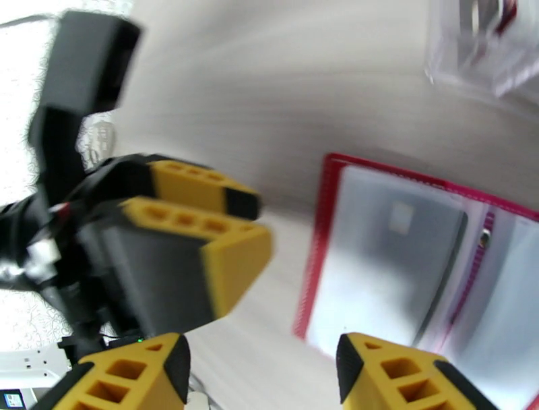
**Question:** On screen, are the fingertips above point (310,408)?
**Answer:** Yep.

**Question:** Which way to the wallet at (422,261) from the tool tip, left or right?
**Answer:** Right.

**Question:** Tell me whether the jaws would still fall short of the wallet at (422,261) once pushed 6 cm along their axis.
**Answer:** Nope.

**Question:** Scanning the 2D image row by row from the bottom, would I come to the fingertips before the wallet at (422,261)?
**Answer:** Yep.

